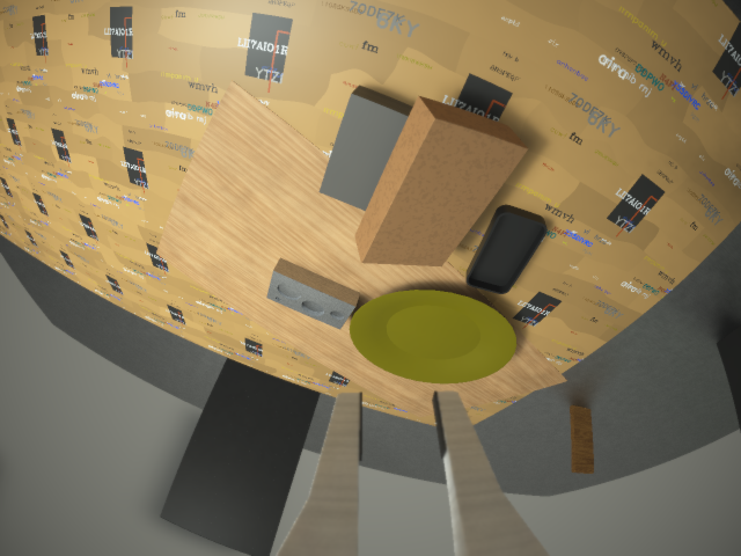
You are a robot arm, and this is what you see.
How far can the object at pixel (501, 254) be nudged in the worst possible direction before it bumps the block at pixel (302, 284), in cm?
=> 15.1 centimeters.
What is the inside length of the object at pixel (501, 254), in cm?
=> 11.1 centimeters.
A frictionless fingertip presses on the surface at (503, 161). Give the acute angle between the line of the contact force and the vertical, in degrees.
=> 26 degrees.
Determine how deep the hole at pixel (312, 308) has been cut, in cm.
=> 0.7 centimeters.
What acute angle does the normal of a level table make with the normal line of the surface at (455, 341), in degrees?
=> 0 degrees.
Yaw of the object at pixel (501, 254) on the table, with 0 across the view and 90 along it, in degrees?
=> 82 degrees.
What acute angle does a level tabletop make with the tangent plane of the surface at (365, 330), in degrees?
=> 23 degrees.
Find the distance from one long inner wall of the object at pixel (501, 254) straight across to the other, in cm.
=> 5.2 centimeters.
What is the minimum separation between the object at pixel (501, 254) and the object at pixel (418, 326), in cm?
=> 1.3 centimeters.
